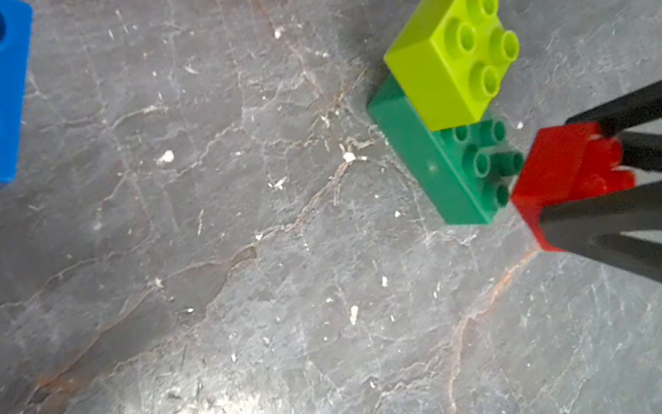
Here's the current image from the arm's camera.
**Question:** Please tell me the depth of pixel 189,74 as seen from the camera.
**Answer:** about 5.7in

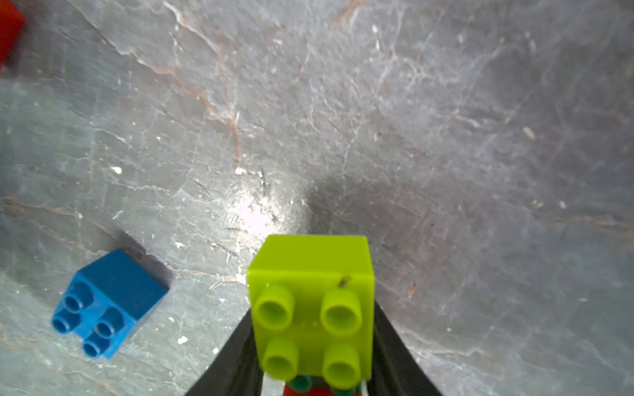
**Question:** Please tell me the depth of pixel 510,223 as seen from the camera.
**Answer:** about 3.2in

